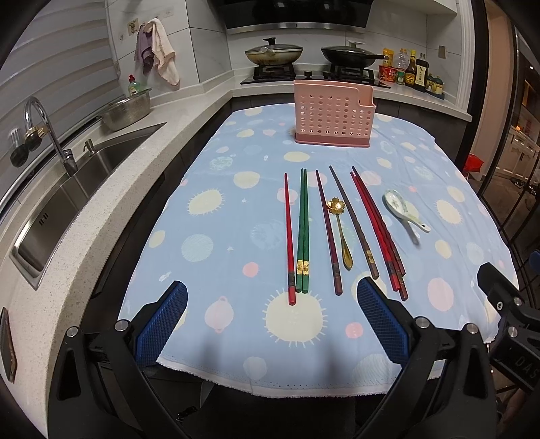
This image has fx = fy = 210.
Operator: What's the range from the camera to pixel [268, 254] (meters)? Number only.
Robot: 0.260
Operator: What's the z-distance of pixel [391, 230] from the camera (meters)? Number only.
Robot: 0.267
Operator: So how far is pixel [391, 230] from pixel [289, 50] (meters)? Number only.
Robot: 1.011
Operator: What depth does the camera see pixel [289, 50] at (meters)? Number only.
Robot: 0.787
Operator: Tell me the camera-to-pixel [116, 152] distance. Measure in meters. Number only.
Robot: 0.571
